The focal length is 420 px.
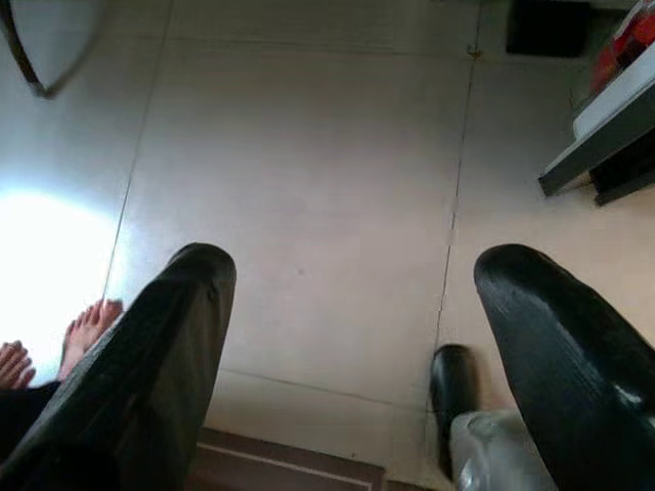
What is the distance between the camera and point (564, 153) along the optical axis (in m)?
0.523

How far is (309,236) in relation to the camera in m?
0.678

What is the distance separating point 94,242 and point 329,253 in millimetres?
426

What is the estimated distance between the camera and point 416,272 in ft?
2.122

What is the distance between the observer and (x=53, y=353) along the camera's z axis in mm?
723

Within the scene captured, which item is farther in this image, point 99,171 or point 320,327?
point 99,171

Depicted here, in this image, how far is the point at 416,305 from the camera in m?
0.641

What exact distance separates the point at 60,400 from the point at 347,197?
629mm

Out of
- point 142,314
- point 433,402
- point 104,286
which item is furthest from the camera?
point 104,286

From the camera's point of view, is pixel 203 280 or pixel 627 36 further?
pixel 627 36

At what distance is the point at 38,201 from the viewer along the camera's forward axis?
0.775 metres

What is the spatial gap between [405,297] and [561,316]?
0.585m

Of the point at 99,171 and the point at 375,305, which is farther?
the point at 99,171

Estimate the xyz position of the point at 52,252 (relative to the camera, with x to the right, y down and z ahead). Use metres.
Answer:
(-0.506, 0.012, 0.754)

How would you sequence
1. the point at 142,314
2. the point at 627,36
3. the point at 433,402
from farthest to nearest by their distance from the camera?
the point at 433,402
the point at 627,36
the point at 142,314

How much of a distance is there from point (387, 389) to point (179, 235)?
0.426m

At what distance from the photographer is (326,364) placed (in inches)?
25.58

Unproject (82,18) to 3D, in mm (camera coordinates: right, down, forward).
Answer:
(-503, -457, 838)

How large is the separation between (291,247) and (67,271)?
414 millimetres

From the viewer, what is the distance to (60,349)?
722 mm

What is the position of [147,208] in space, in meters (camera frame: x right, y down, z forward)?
(-0.324, -0.066, 0.736)

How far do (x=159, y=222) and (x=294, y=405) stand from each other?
0.386m

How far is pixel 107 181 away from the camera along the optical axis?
2.487 feet
